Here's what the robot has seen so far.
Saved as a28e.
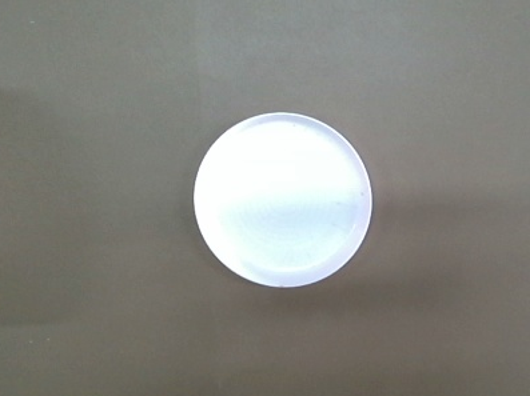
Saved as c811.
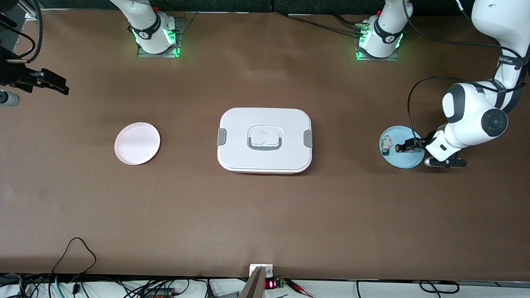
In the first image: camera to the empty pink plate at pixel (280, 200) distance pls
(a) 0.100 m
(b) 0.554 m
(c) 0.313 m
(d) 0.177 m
(b)
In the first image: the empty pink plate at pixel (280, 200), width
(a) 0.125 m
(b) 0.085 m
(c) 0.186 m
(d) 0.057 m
(c)
